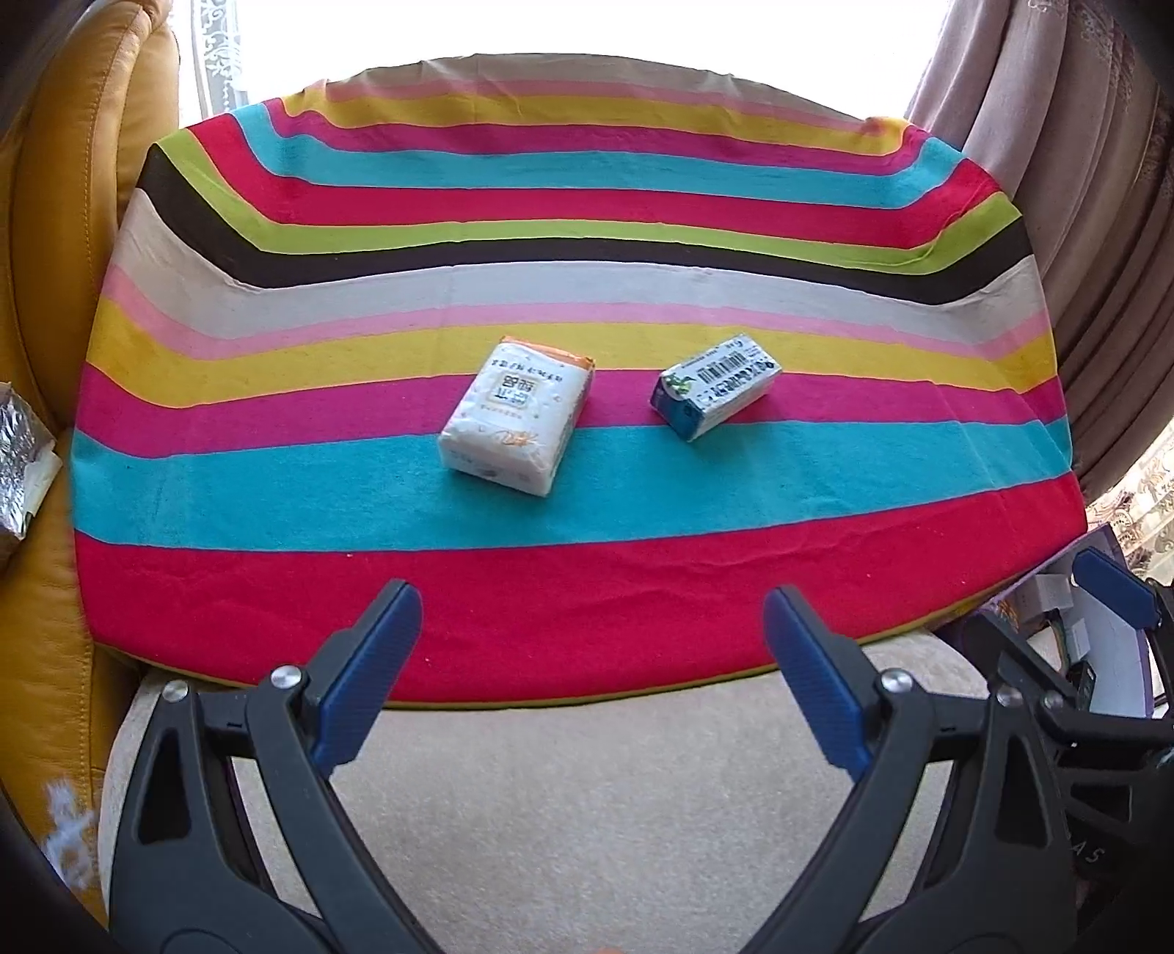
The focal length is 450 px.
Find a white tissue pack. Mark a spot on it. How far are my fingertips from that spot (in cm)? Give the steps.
Where the fingertips would meet: at (592, 577), depth: about 13.1 cm
White tissue pack: at (518, 414), depth: about 19.4 cm
Ahead = object depth - fingertip depth = 19.4 - 13.1 = 6.3 cm
Right of the fingertips: about -3.2 cm
Down from the fingertips: about -5.4 cm
Distance = sqrt(ahead^2 + right^2 + down^2) = sqrt(6.3^2 + (-3.2)^2 + (-5.4)^2) = 8.9 cm
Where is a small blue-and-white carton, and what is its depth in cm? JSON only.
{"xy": [714, 385], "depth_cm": 21.9}
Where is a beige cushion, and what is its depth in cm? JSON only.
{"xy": [588, 808], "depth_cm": 12.3}
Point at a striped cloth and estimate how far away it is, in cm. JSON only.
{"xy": [588, 572], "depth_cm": 18.3}
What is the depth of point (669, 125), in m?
0.423
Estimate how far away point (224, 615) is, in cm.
14.8
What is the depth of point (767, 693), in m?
0.155
